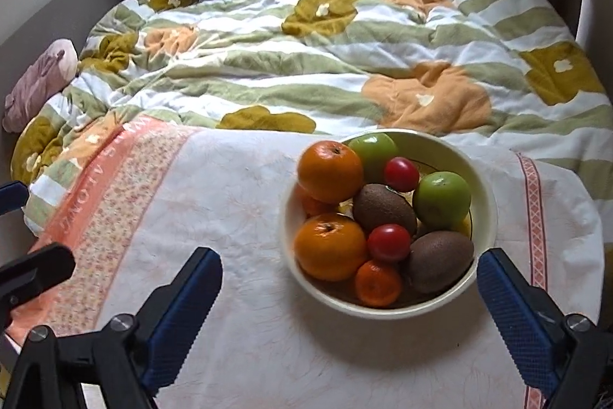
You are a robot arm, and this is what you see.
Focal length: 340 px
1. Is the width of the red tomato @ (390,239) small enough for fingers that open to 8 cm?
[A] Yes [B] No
[A]
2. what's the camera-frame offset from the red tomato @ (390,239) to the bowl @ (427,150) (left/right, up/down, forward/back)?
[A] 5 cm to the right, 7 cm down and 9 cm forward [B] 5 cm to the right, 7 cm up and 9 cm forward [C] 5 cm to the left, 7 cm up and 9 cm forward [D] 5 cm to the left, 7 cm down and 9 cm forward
[B]
